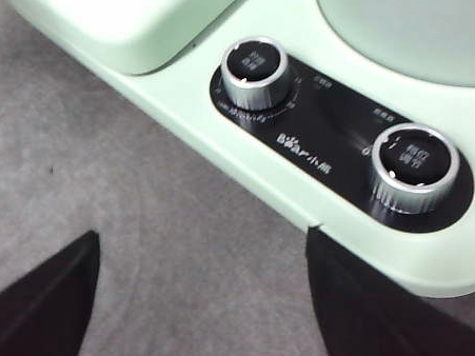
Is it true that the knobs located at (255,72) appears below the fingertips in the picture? no
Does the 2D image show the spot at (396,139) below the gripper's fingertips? no
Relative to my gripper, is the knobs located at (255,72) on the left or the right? right
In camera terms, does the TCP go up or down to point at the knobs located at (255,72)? up
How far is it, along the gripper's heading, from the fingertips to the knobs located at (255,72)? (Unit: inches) approx. 4.7 inches
